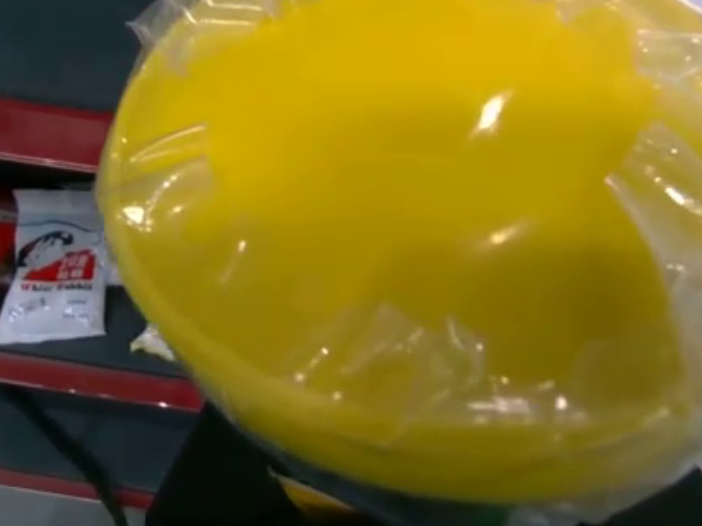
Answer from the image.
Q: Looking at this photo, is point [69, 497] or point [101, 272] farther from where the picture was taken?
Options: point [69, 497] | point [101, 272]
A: point [69, 497]
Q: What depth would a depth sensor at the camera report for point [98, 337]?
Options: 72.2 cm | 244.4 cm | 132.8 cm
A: 72.2 cm
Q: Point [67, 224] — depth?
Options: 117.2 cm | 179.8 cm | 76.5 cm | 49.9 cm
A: 76.5 cm
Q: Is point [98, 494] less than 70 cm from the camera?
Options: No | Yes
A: No
